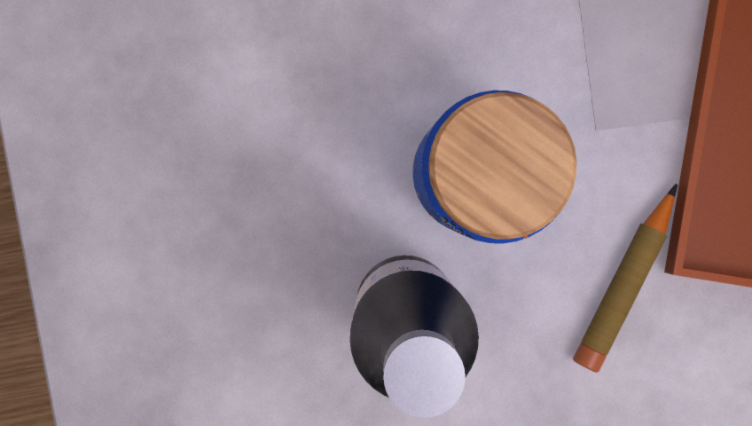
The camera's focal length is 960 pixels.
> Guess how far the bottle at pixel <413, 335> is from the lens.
35.5 cm
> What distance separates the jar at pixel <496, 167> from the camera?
43.9 cm
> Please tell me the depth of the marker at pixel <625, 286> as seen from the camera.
56.5 cm
